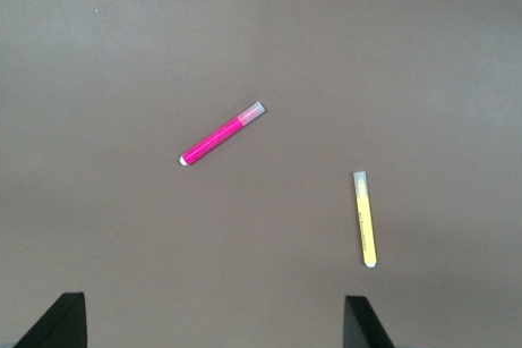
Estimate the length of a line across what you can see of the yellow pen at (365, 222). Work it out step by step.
True size ≈ 13.4 cm
Opposite edges: (359, 171), (371, 267)
Size in the image = √((371 - 359)² + (267 - 171)²) = 97 px
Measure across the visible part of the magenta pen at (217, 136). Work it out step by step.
True size ≈ 13.5 cm
Opposite edges: (181, 163), (262, 105)
Size in the image = √((262 - 181)² + (163 - 105)²) = 100 px
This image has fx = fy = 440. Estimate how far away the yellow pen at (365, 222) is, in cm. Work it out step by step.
Distance = focal length · true size / size in the image = 440 · 13.4 / 97 = 60.8 cm
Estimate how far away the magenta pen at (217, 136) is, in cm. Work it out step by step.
Distance = focal length · true size / size in the image = 440 · 13.5 / 100 = 59.4 cm
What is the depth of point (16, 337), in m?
0.646
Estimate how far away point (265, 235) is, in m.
0.613
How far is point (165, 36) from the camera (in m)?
0.588
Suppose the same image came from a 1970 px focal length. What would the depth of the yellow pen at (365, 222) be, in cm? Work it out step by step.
Distance = focal length · true size / size in the image = 1970 · 13.4 / 97 = 272.1 cm
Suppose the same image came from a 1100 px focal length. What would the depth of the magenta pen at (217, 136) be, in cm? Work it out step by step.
Distance = focal length · true size / size in the image = 1100 · 13.5 / 100 = 148.5 cm
